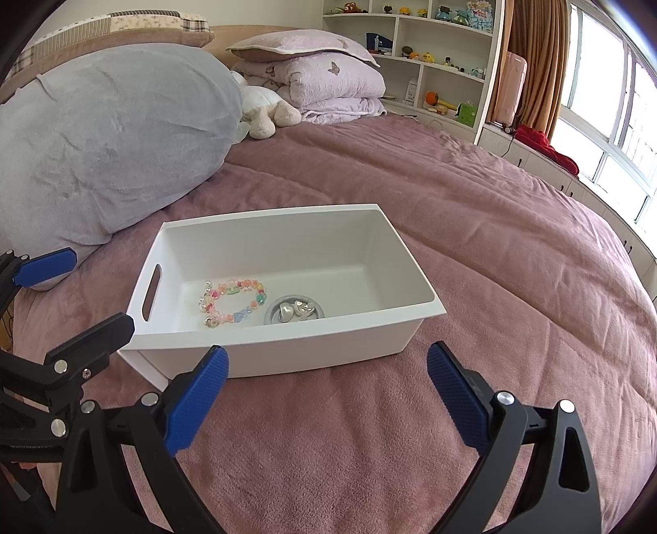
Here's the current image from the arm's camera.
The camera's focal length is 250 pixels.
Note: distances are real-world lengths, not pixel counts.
Checking: how far is the spot at column 131, row 379 from the spot at column 170, row 197? -> 382 mm
Report the depth value at the spot at column 242, row 196. -> 482 mm
The spot at column 457, row 79 from the spot at column 398, row 226, distance? -> 1222 mm
Compute the depth of the spot at column 398, row 226 in camera coordinates. -> 424 mm
Need the closer of the spot at column 131, row 379 and the spot at column 325, row 174 to the camera. -> the spot at column 131, row 379
Given the spot at column 457, row 79 and the spot at column 213, row 149, return the one closer to the camera. -> the spot at column 213, row 149
In this picture, how far from the camera is the spot at column 170, row 197? -> 440 mm
How far is the spot at column 325, row 174 away from the spot at column 242, row 196? -> 187 mm
